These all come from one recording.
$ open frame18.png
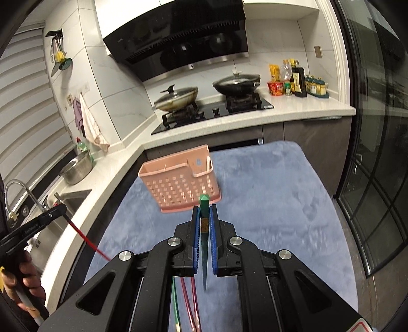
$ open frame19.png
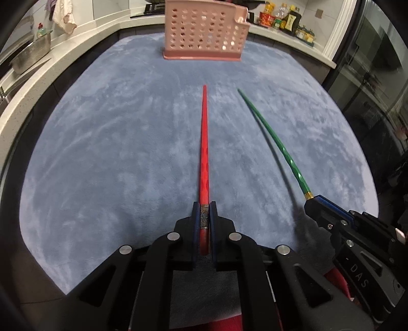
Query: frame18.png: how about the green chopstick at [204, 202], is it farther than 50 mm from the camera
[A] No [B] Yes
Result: B
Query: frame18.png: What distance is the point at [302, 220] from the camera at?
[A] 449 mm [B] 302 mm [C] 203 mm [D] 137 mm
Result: B
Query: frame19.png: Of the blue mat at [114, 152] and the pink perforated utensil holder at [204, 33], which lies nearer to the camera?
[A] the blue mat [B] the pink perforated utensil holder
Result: A
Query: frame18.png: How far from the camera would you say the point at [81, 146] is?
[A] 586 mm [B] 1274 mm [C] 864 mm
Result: C
